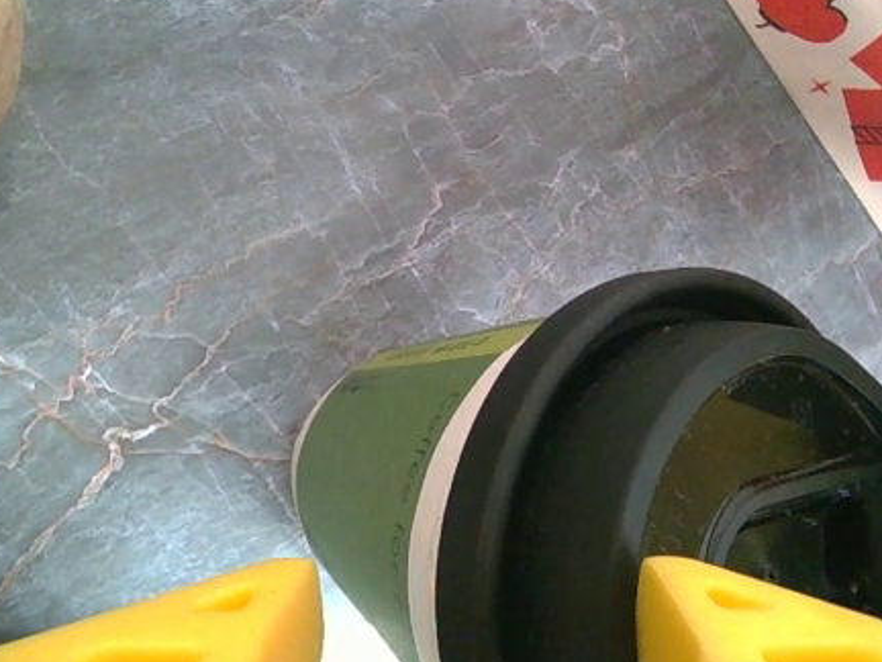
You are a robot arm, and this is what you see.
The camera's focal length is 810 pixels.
Operator: Forward gap along the gripper's pointing direction between gripper tips and the black lid @ (554, 522)? (Unit: metres)
Robot: 0.007 metres
Operator: Shift needed to aim at the black lid @ (554, 522), excluding any forward motion? (Unit: metres)
Robot: Right 0.009 metres, up 0.005 metres
